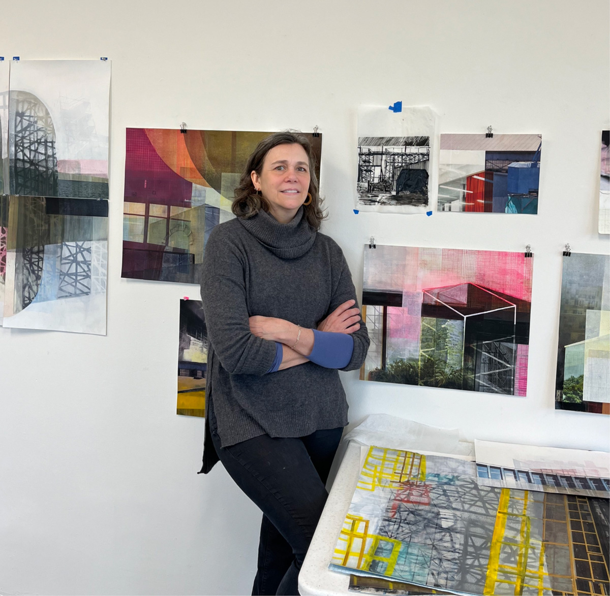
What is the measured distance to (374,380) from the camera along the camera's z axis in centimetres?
171

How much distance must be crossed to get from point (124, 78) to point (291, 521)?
1.44m

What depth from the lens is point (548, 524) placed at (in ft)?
3.69

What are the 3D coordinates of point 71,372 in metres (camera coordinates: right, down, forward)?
(-0.82, 0.26, 1.93)

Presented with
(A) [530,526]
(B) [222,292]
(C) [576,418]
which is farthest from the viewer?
(C) [576,418]

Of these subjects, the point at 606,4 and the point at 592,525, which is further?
the point at 606,4

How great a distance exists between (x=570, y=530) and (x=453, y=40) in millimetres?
1288

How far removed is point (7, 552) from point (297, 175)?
1773 mm

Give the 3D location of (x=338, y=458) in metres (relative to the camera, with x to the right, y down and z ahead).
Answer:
(0.11, 0.52, 1.76)

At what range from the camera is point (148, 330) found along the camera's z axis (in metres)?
1.86

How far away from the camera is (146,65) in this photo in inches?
69.4

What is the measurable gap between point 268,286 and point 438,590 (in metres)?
0.80

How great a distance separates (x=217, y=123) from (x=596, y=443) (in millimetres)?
1484

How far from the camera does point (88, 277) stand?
6.16 feet

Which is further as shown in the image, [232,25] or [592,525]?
[232,25]

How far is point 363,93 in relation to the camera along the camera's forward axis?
163 centimetres

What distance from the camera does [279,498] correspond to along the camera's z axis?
130 centimetres

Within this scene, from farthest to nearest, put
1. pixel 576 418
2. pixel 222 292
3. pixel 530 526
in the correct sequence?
1. pixel 576 418
2. pixel 222 292
3. pixel 530 526

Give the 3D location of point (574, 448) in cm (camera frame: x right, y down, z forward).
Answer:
(78, 44, 159)

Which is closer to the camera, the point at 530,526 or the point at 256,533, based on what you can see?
the point at 530,526

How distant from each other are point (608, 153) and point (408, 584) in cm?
125

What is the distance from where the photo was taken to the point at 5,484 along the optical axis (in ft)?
6.67

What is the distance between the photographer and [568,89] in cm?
152
